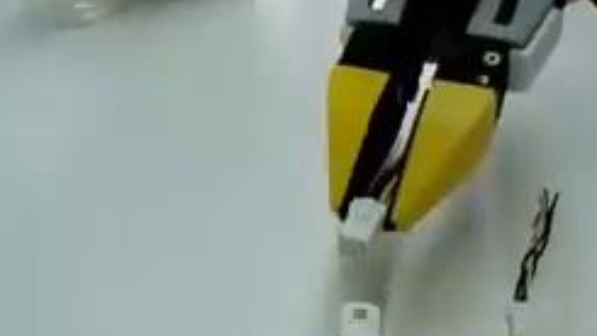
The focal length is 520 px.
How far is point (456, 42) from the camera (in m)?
0.17
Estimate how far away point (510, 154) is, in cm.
27.7
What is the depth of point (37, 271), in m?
0.19
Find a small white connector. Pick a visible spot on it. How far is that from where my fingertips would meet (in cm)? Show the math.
Where the fingertips would meet: pixel (351, 315), depth ≈ 12.4 cm
Small white connector: pixel (364, 215), depth ≈ 14.8 cm
Ahead = object depth - fingertip depth = 14.8 - 12.4 = 2.4 cm
Right of the fingertips ≈ 0.3 cm
Down from the fingertips ≈ -2.2 cm
Straight-line distance = sqrt(ahead^2 + right^2 + down^2) = sqrt(2.4^2 + 0.3^2 + (-2.2)^2) = 3.3 cm
